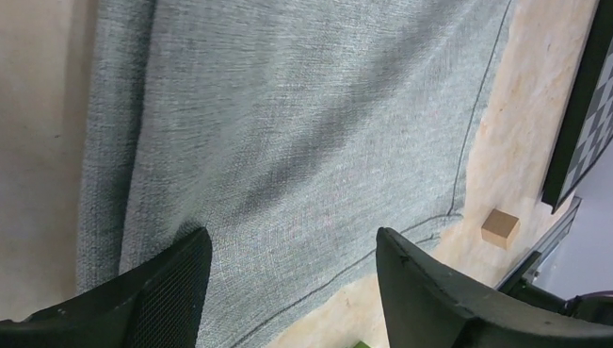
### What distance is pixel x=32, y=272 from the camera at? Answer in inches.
about 4.3 in

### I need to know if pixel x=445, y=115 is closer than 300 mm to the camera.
yep

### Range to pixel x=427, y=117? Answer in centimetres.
about 23.3 cm

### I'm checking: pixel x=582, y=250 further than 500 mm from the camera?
yep

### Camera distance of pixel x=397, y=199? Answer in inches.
about 9.5 in

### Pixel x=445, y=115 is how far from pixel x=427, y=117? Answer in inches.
about 0.9 in

